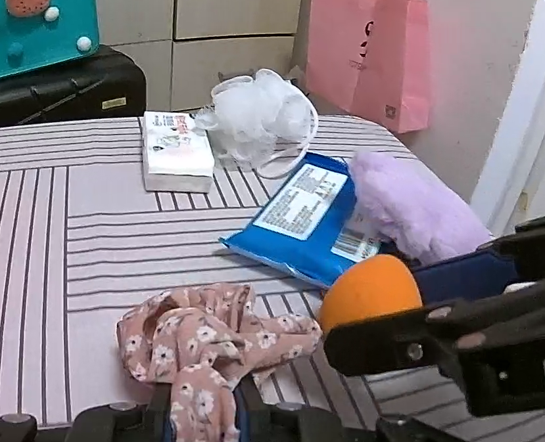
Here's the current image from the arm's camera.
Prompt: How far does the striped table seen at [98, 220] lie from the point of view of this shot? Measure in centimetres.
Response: Around 26.8 cm

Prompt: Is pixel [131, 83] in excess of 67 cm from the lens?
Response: Yes

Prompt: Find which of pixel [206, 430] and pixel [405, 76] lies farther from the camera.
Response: Pixel [405, 76]

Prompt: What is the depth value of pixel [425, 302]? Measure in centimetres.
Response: Around 19.8 cm

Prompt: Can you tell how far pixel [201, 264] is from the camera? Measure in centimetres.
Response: Around 25.2 cm

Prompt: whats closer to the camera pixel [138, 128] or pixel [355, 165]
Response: Pixel [355, 165]

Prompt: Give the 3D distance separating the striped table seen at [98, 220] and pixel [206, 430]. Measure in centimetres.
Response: Around 18.7 cm

